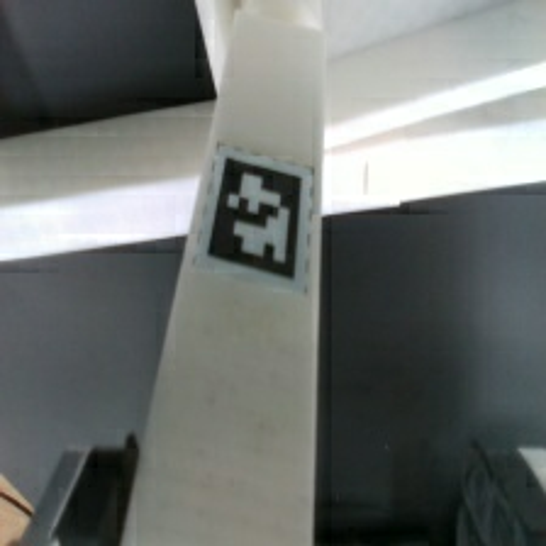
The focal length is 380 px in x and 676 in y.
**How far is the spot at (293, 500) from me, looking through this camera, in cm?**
Around 7.1cm.

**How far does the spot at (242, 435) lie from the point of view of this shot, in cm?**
7.5cm from the camera.

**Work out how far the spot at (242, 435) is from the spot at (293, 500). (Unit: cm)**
Around 1.2cm.

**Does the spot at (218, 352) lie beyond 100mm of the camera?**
No.

